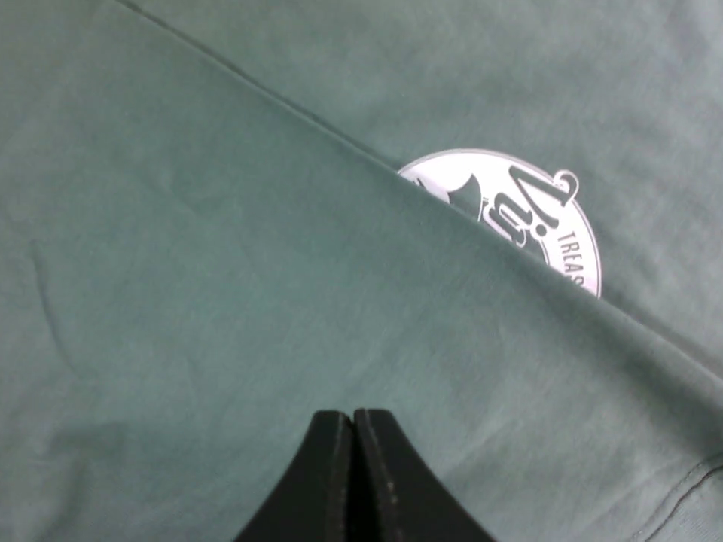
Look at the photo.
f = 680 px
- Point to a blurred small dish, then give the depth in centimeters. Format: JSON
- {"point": null, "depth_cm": null}
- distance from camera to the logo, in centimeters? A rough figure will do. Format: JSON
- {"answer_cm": 22}
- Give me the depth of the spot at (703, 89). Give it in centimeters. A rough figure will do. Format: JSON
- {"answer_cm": 23}
